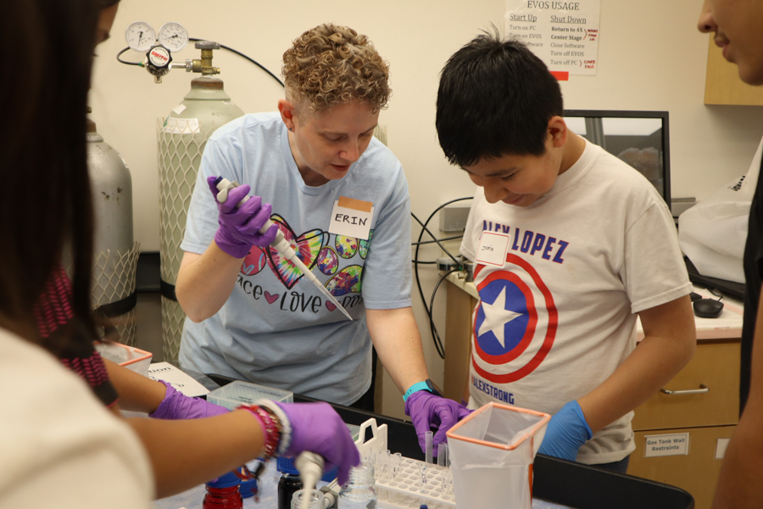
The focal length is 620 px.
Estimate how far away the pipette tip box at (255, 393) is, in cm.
124.3
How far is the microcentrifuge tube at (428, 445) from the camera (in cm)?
104.7
